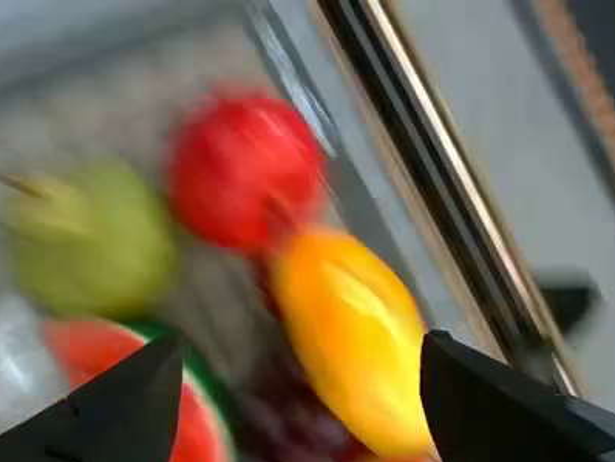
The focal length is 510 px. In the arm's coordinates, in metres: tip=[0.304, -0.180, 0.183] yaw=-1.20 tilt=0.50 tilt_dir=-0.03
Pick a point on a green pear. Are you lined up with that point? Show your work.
Green pear: pixel (93, 255)
Spot straight below the gripper: (214, 341)
Offset right in the image: about -0.062 m
Offset up in the image: about 0.041 m
Image right, in the arm's axes = (cos(yaw), sin(yaw)) = (cos(-1.20), sin(-1.20)) = (0.362, -0.932)
Image up, in the arm's axes = (-sin(yaw), cos(yaw)) = (0.932, 0.362)
Move = offset right * image right + offset up * image up = -0.062 * (0.362, -0.932) + 0.041 * (0.932, 0.362) = (0.016, 0.073) m
New position = tip + move = (0.304, -0.180) + (0.016, 0.073) = (0.320, -0.107) m
Length of the move = sqrt(0.016^2 + 0.073^2) = 0.075 m
Lined up (within 0.02 m)? 0.075 >= 0.02, so no
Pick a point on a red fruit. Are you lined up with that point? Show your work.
Red fruit: pixel (248, 153)
Spot straight below the gripper: (214, 341)
Offset right in the image: about 0.008 m
Offset up in the image: about 0.092 m
Image right, in the arm's axes = (cos(yaw), sin(yaw)) = (cos(-1.20), sin(-1.20)) = (0.362, -0.932)
Image up, in the arm's axes = (-sin(yaw), cos(yaw)) = (0.932, 0.362)
Move = offset right * image right + offset up * image up = 0.008 * (0.362, -0.932) + 0.092 * (0.932, 0.362) = (0.089, 0.026) m
New position = tip + move = (0.304, -0.180) + (0.089, 0.026) = (0.393, -0.154) m
Length of the move = sqrt(0.089^2 + 0.026^2) = 0.093 m
Lined up (within 0.02 m)? 0.093 >= 0.02, so no
